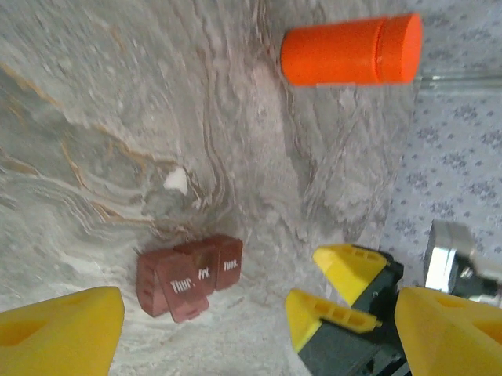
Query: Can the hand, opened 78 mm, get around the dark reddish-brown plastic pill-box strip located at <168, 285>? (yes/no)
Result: yes
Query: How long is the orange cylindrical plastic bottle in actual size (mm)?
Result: 116
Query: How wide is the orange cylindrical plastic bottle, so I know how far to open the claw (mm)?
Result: 49
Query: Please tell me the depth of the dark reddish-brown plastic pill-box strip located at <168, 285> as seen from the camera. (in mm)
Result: 187
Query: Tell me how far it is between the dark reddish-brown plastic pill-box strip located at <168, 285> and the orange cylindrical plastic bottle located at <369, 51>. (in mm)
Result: 221
